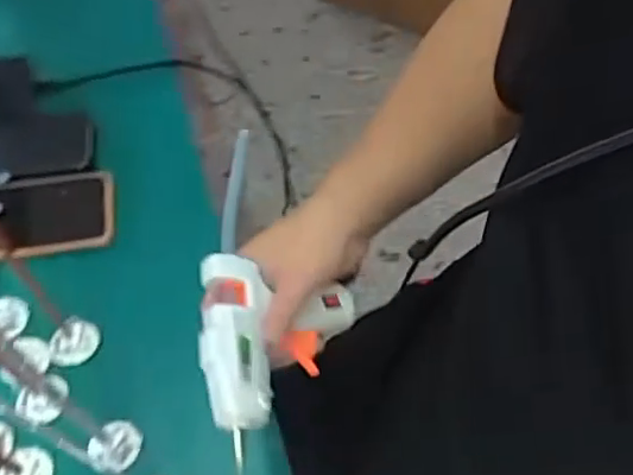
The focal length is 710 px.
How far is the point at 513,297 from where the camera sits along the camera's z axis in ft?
2.216

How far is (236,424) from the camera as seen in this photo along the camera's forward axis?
41.2cm

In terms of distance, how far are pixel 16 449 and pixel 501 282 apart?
44.5 cm

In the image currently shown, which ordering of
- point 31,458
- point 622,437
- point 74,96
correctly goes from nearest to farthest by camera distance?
point 31,458 < point 622,437 < point 74,96

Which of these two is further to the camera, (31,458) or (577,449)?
(577,449)

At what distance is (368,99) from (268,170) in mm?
300

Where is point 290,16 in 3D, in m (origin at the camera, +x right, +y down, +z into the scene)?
(-0.058, -0.538, 1.776)

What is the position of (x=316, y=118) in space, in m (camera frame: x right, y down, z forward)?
(0.004, -0.275, 1.669)

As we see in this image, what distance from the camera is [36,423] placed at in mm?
591

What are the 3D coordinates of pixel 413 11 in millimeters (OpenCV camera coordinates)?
(235, -535, 1692)

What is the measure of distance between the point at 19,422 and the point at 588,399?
0.507 m

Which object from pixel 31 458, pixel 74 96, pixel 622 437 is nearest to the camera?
pixel 31 458

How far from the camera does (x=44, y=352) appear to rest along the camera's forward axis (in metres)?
0.615

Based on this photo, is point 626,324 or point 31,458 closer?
point 31,458

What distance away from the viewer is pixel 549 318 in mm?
670

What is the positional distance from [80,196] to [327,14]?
1219mm

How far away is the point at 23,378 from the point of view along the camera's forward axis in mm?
606

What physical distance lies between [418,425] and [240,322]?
333 millimetres

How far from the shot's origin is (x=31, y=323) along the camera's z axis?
2.072 ft

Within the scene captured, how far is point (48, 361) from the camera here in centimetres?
61.1

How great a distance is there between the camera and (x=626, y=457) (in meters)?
0.643

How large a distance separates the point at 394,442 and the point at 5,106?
1.652 feet
